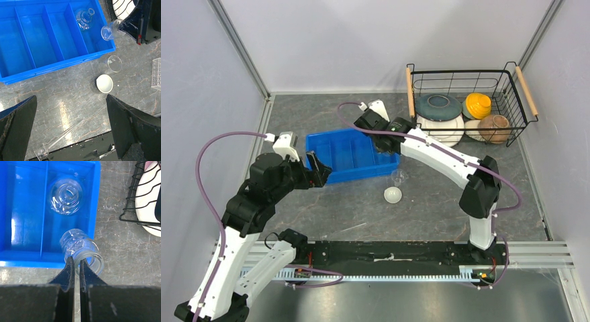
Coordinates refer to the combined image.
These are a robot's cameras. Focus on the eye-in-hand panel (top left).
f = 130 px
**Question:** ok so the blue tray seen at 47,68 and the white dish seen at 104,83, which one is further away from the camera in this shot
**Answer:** the white dish

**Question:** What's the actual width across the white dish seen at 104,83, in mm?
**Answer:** My estimate is 67 millimetres.

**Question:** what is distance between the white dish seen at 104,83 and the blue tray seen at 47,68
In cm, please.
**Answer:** The distance is about 22.6 centimetres.

